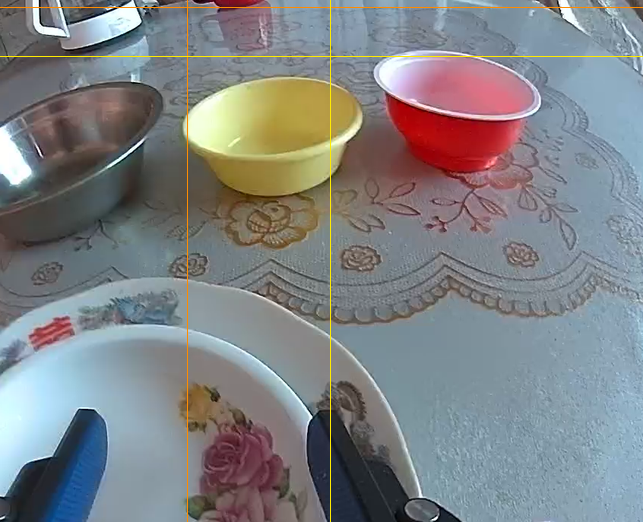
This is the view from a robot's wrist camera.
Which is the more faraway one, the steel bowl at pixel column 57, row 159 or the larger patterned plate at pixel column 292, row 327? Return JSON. {"result": "steel bowl"}
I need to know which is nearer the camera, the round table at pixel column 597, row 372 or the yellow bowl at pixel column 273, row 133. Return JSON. {"result": "round table"}
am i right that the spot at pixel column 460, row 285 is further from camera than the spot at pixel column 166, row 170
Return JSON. {"result": false}
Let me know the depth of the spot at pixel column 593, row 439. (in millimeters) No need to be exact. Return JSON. {"result_mm": 173}
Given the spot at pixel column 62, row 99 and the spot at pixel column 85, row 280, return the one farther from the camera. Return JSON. {"result": "spot at pixel column 62, row 99"}
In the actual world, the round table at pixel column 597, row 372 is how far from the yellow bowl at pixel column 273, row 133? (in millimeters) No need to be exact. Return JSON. {"result_mm": 262}
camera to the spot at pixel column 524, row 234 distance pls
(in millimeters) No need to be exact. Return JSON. {"result_mm": 265}
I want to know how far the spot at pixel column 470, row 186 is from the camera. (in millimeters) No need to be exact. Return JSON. {"result_mm": 298}
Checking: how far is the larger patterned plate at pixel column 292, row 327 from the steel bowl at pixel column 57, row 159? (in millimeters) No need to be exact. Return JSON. {"result_mm": 263}
